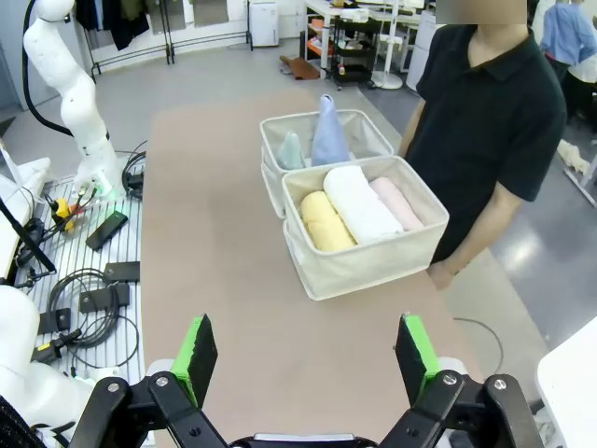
How far apart, point to point, are the surface at (186,91) and the surface at (74,154)?
(1) 1.22 meters (2) 0.56 meters
(1)
how about the surface at (538,218), is it farther than 5 meters from the camera
(1) Yes (2) No
(2)
Which object has the greater depth, the surface at (484,169) or the surface at (186,91)?
(1) the surface at (484,169) (2) the surface at (186,91)
(2)
What is the distance between the camera and the surface at (439,183)?
(1) 0.47 meters (2) 1.19 meters (3) 0.75 meters
(3)
Camera distance of the surface at (115,388)?
(1) 0.18 meters (2) 0.04 meters (3) 0.08 meters (4) 0.38 meters
(3)
